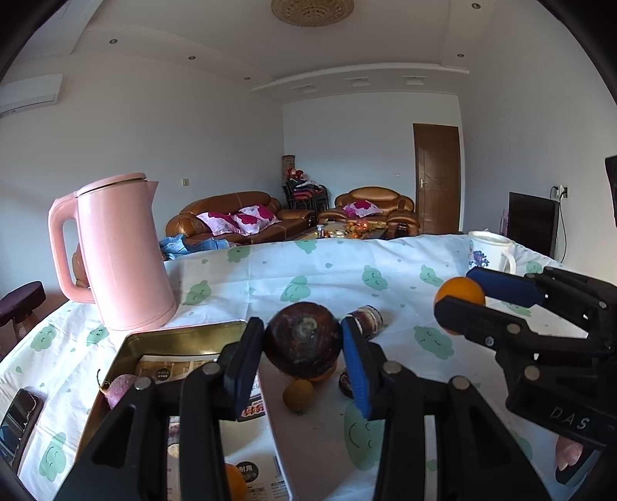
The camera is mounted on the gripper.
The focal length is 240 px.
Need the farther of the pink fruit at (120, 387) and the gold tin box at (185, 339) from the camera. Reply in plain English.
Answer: The gold tin box is farther.
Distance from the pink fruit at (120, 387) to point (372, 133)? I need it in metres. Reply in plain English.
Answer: 4.62 m or so.
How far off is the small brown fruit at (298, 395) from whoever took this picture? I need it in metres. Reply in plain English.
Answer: That's 0.17 m.
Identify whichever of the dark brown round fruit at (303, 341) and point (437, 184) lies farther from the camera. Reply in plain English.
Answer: I'd go with point (437, 184).
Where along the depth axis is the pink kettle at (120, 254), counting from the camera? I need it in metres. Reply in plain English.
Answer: About 0.25 m.
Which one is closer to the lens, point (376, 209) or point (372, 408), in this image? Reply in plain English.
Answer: Point (372, 408) is in front.
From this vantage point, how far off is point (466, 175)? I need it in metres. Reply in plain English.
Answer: Depth: 3.19 m.
